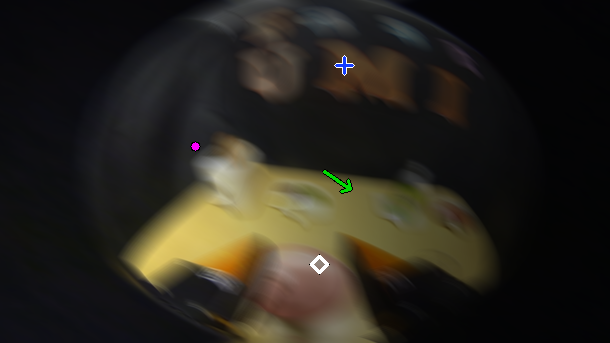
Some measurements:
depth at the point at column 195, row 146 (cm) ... 70
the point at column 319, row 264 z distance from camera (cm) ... 29
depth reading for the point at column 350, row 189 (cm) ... 59
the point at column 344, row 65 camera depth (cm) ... 46
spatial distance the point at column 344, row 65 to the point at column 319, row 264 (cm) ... 76
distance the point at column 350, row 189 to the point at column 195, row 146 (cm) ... 85
